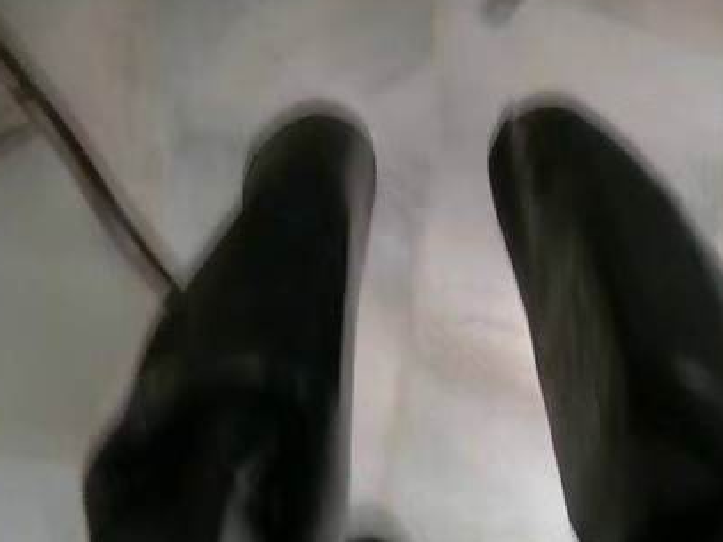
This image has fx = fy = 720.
Give me the depth of the point at <425, 41>.

about 0.742 meters

What depth does the camera see the point at <489, 388> at?

about 0.655 meters

Please verify whether the lens is less than 1 meter from the point at <144, 61>. Yes or no?

yes

nearer the camera? the point at <25, 539> or the point at <709, 461>

the point at <709, 461>

Distance of the point at <715, 146> from the lens?

about 0.691 meters

Guess how far the point at <505, 349> is from the lens.

about 0.661 meters

